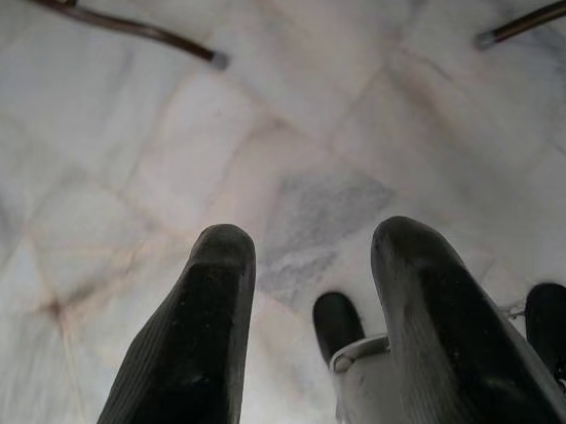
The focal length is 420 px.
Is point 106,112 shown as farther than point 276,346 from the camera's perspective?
Yes

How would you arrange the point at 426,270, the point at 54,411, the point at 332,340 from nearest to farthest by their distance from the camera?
the point at 426,270 < the point at 332,340 < the point at 54,411

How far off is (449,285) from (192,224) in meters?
0.652

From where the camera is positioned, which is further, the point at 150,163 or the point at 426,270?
the point at 150,163

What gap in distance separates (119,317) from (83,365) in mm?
103

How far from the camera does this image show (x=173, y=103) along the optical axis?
2.362ft

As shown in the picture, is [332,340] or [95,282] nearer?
[332,340]

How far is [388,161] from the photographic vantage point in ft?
2.178

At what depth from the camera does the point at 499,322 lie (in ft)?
0.209

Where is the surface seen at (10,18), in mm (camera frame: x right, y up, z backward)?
(-543, 385, -852)

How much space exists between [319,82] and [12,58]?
0.616m

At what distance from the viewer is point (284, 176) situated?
679 mm

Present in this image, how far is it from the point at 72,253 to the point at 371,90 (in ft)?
1.862

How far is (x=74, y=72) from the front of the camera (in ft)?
2.599

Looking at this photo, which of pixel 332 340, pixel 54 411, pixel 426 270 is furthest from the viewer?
pixel 54 411

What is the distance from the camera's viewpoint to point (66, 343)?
0.705m

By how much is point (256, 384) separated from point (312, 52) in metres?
0.543

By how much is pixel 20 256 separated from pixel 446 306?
0.823 meters

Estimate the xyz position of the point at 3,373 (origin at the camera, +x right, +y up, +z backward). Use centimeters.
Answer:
(-47.8, -27.6, -71.3)

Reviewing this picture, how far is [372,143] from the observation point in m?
0.670

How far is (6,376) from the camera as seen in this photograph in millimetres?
712

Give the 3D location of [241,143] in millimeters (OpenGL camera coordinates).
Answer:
(-68, 112, -693)

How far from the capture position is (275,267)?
26.37 inches
